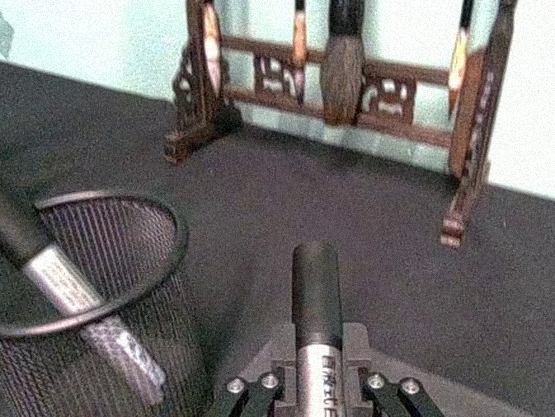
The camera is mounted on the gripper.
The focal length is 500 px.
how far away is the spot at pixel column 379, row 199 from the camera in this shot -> 39.4 cm.
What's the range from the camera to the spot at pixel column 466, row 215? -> 34.0 cm.
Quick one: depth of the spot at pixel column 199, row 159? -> 46.0 cm.
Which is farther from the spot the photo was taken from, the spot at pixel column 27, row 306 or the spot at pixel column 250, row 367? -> The spot at pixel column 250, row 367.
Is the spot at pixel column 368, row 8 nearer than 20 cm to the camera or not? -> Nope.
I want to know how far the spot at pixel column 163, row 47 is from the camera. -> 55.3 cm.
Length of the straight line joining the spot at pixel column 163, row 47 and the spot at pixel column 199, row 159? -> 17.3 cm.
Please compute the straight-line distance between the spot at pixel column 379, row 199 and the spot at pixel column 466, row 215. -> 7.4 cm.
